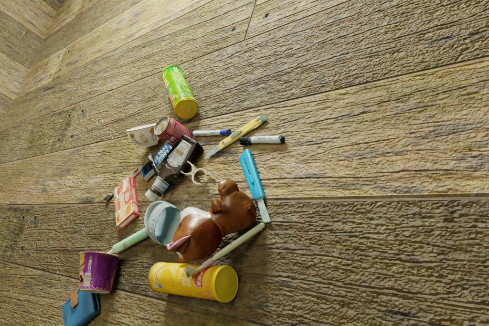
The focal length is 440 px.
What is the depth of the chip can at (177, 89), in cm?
132.0
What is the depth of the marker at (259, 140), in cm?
100.8
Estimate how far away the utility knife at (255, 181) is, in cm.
95.7
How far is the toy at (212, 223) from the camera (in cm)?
90.9
